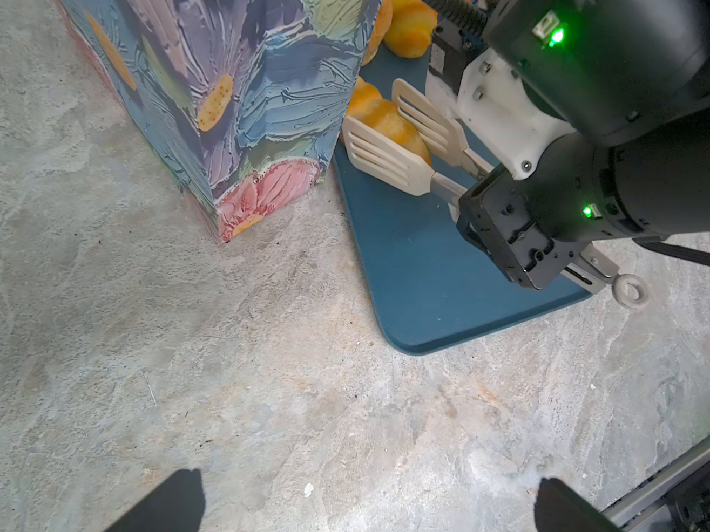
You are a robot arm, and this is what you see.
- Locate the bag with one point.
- (235, 47)
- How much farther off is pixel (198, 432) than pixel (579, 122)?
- 14.0 cm
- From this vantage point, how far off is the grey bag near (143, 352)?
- not in frame
